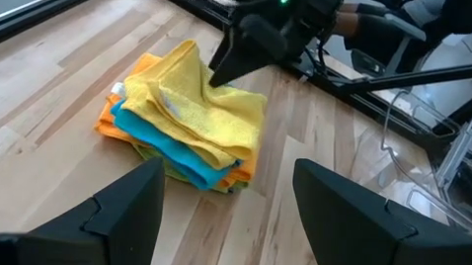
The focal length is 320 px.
1. Would the yellow towel located at (209, 117) remain out ahead of the end effector after it moves 0.6 m forward? Return a boolean.
False
2. Is the gripper lined up with the yellow towel located at (209, 117) to within 0.05 m? Return a boolean.
False
